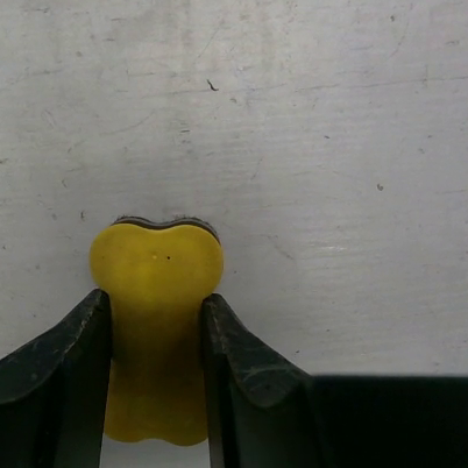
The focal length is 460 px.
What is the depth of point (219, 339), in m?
0.102
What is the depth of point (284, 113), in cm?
14.0
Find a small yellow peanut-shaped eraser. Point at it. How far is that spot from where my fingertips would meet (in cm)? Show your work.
Where the fingertips would meet: pixel (158, 302), depth ≈ 14.9 cm
Small yellow peanut-shaped eraser: pixel (157, 264), depth ≈ 13.1 cm
Forward = object depth − fingertip depth = 13.1 − 14.9 = -1.8 cm
Right of the fingertips ≈ 0.0 cm
Down from the fingertips ≈ -1.3 cm
Distance = √(forward² + right² + down²) = √((-1.8)² + 0.0² + (-1.3)²) = 2.2 cm
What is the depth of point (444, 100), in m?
0.138
